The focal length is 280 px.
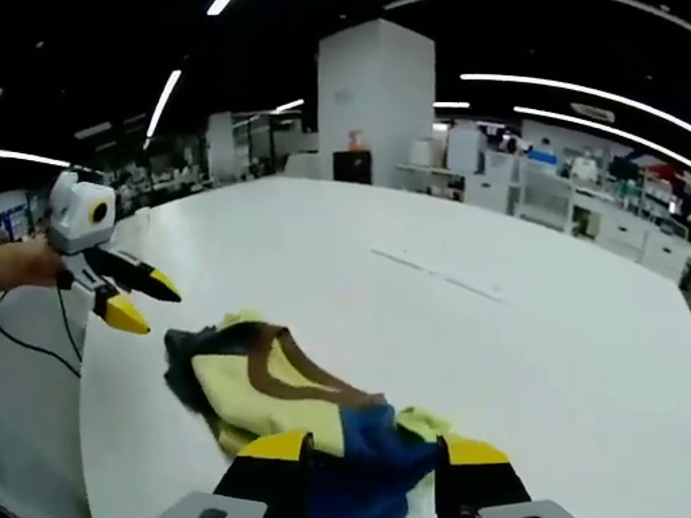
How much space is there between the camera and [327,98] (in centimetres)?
312.2

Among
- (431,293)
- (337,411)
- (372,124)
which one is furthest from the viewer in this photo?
(372,124)

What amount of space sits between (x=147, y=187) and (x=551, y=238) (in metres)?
5.480

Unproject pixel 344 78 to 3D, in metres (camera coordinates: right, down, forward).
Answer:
(-0.059, -2.154, 2.901)

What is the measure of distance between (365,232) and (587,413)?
572 mm

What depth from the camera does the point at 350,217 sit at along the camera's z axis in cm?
79.2

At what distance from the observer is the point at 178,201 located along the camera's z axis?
4.904ft

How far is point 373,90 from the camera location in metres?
2.727

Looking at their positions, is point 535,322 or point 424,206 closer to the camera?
point 535,322

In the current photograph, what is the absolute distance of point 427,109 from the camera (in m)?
3.172

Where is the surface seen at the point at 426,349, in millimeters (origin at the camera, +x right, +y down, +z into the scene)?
(91, 100, 300)

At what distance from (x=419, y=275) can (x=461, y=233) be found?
0.263 metres

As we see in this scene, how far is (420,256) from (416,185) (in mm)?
2784

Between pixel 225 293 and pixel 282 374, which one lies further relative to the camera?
pixel 225 293

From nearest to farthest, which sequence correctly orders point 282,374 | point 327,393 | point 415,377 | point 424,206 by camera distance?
point 327,393
point 282,374
point 415,377
point 424,206

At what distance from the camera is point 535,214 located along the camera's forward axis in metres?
1.835

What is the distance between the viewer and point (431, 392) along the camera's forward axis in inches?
9.52

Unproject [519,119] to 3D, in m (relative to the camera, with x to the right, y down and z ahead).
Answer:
(3.295, -2.937, 4.416)

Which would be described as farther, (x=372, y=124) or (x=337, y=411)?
(x=372, y=124)

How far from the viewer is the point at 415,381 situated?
0.257 meters

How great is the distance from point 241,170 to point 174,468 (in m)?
5.527

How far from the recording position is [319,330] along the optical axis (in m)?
0.341

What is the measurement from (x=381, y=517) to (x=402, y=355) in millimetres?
183
